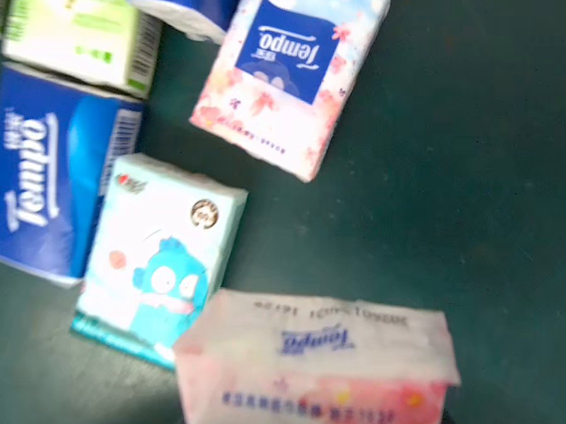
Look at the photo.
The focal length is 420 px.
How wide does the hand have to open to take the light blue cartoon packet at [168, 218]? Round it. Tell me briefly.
6 centimetres
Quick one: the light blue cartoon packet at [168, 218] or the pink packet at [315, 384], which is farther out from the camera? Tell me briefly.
the light blue cartoon packet
